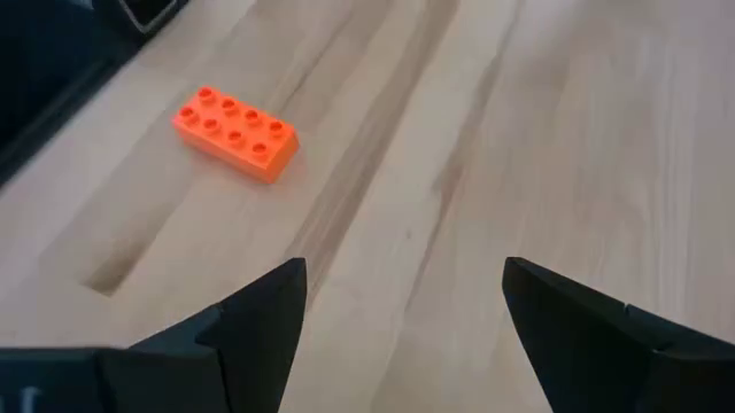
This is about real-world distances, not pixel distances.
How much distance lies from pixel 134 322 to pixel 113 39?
0.639 feet

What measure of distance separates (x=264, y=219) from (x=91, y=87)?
0.501 feet

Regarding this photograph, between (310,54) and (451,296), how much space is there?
7.47 inches

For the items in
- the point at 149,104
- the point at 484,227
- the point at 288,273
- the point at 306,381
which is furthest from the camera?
the point at 149,104

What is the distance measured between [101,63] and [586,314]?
0.305 meters

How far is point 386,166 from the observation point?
226mm

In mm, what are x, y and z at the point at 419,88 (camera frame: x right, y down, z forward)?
(35, -82, 254)

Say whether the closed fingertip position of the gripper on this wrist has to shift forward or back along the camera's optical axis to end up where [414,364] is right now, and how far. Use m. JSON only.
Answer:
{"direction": "forward", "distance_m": 0.071}

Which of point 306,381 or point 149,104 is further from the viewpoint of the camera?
point 149,104

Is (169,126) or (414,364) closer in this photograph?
(414,364)

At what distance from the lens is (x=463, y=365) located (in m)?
0.181

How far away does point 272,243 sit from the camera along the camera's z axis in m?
0.202

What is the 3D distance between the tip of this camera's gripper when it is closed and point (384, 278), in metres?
0.090

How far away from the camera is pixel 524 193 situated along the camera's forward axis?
0.734ft

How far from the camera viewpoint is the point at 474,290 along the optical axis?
197 millimetres

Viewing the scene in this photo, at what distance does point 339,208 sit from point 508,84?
152 millimetres

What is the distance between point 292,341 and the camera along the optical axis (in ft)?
0.299

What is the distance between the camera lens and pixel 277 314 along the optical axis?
0.265 feet

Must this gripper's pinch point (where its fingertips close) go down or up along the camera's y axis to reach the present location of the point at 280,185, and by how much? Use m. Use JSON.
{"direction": "up", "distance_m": 0.032}

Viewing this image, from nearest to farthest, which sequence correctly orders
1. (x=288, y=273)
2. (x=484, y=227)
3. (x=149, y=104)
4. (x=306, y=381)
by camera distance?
(x=288, y=273)
(x=306, y=381)
(x=484, y=227)
(x=149, y=104)

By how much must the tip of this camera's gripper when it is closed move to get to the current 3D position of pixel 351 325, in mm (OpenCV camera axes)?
(-19, 40, 77)

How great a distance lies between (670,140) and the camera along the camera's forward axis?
247 millimetres

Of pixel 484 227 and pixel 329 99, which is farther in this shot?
pixel 329 99

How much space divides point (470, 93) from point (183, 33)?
0.686ft

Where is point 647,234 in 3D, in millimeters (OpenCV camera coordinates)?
(164, 15, 217)

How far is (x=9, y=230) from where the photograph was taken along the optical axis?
19.7cm

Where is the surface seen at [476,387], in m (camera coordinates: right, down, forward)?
(0.051, 0.086, 0.177)
